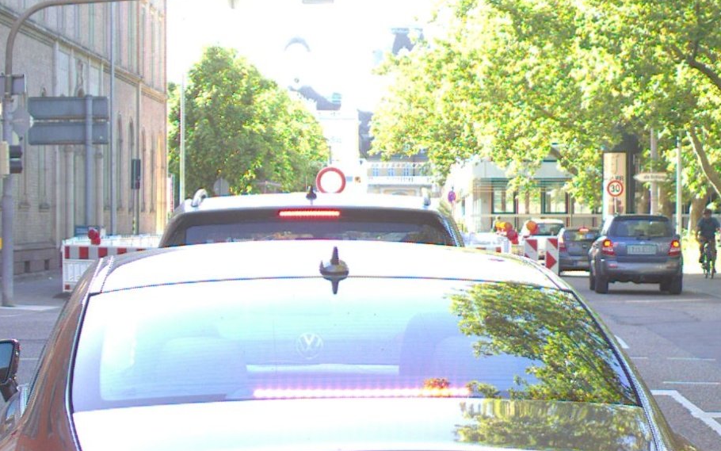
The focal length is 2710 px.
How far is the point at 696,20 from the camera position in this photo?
7363cm

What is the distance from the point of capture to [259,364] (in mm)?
6310

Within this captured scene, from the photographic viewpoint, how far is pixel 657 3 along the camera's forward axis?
217 feet

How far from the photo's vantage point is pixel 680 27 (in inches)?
2699

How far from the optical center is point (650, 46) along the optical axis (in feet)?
257

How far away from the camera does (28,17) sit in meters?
58.9

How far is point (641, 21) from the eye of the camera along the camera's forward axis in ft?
227

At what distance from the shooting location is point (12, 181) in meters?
57.0
